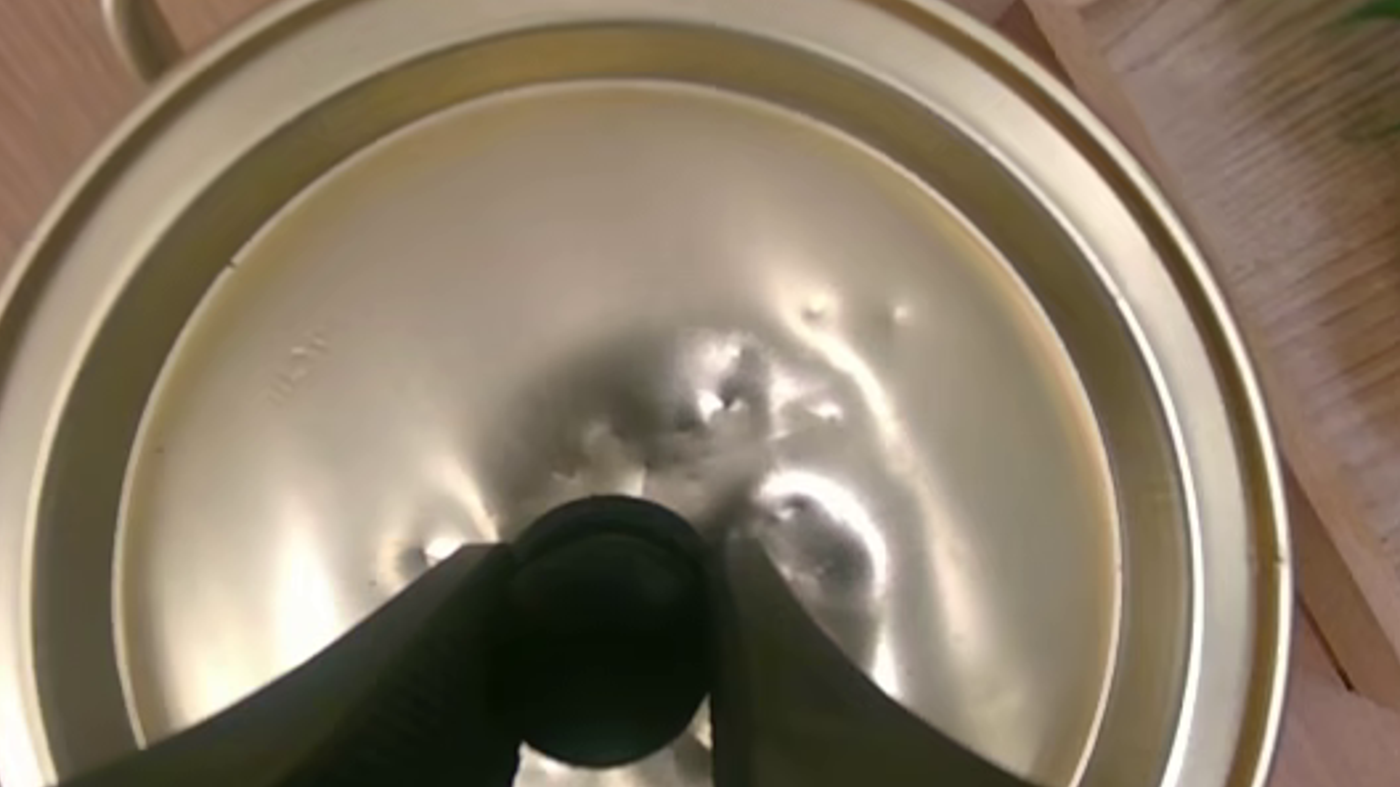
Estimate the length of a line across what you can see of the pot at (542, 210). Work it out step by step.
Real size ≈ 16.4 cm
Edge pixels: (0, 295), (1258, 391)
Size in pixels = √((1258 − 0)² + (391 − 295)²) = 1262 px
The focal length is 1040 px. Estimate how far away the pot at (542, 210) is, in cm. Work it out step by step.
Depth = focal length × real size ÷ size in pixels = 1040 × 16.4 ÷ 1262 = 13.5 cm
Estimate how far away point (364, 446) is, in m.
0.14
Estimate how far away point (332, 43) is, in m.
0.14
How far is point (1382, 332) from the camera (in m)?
0.21
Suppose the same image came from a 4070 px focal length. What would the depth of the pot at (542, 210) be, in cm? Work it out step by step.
Depth = focal length × real size ÷ size in pixels = 4070 × 16.4 ÷ 1262 = 52.9 cm
